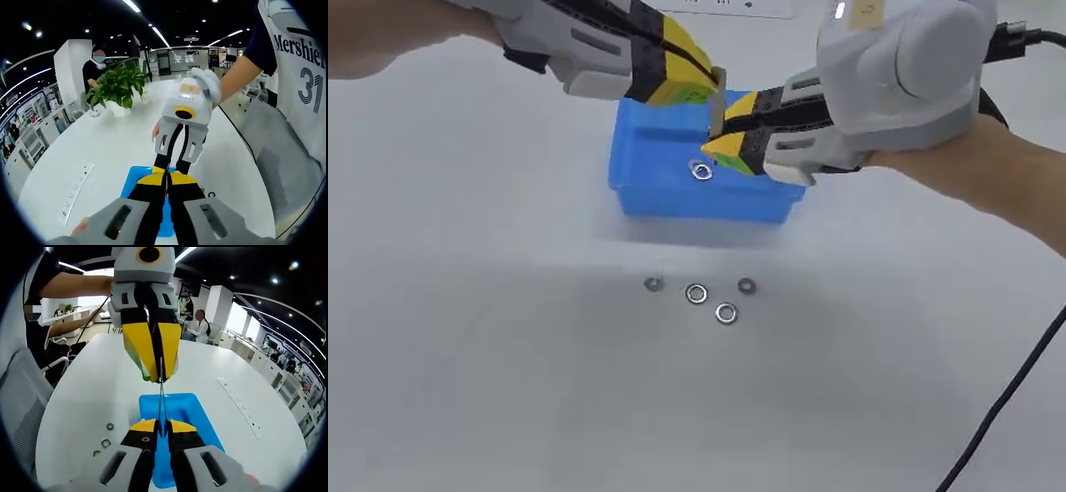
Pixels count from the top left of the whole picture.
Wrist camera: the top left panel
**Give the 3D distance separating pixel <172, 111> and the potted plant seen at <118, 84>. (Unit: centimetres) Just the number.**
46.7

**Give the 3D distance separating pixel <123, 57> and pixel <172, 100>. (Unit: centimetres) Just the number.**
582.1

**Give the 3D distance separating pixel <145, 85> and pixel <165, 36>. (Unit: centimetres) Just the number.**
437.8

